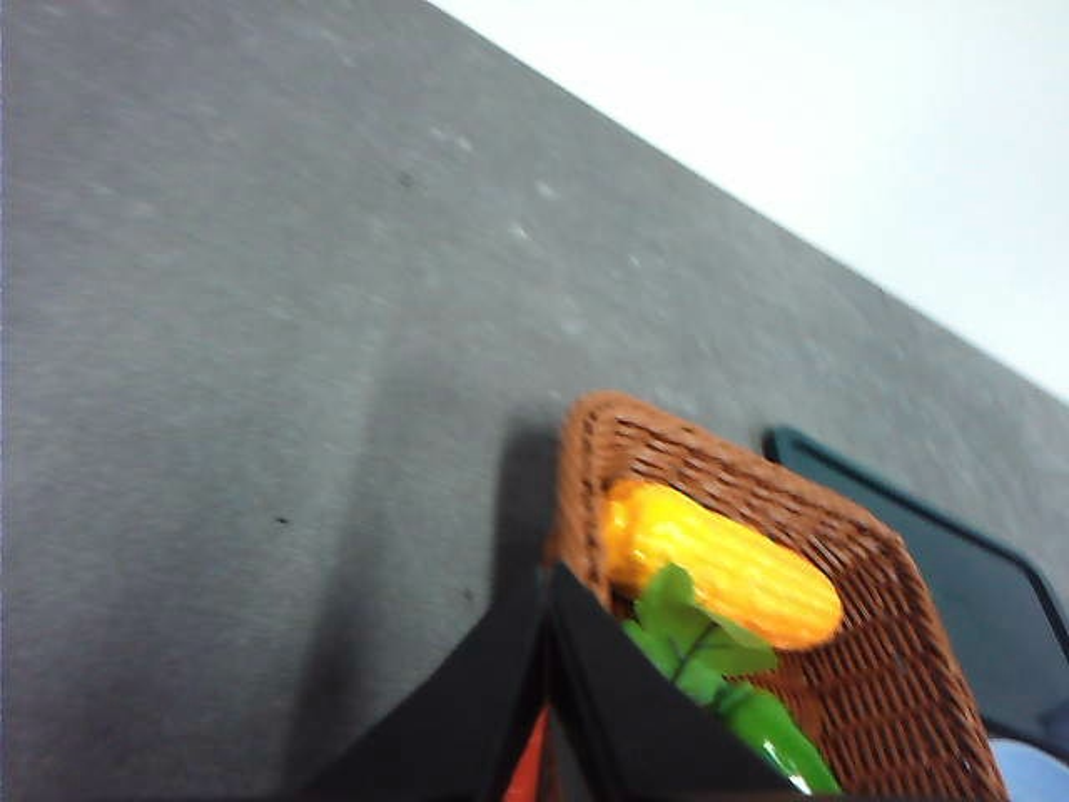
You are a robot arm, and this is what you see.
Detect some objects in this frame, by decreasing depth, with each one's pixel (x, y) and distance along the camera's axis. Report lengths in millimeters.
1. dark green tray: [1009, 635]; 498 mm
2. brown wicker basket: [889, 702]; 330 mm
3. yellow plastic corn: [739, 573]; 299 mm
4. green plastic vegetable: [692, 647]; 253 mm

